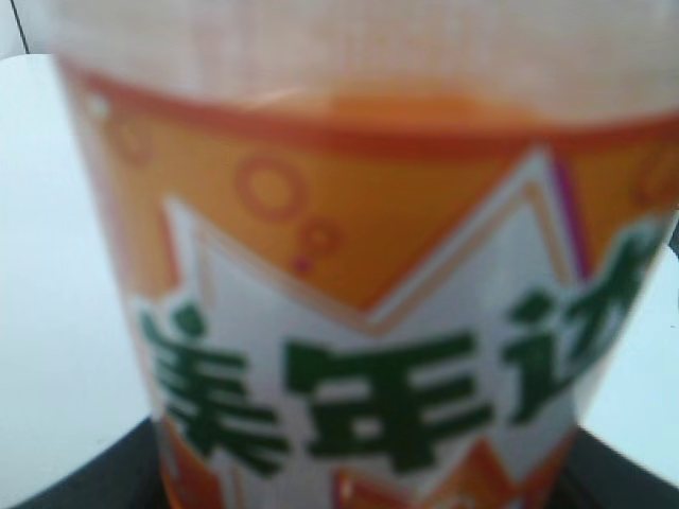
distance from the surface at 645,399 to the surface at 118,403 (centimeters)? 19 cm.
What depth does the camera see the surface at 123,389 at (centimeters)? 18 cm.
How far is the surface at 49,362 from me, looking through this camera (centimeters)? 19 cm.
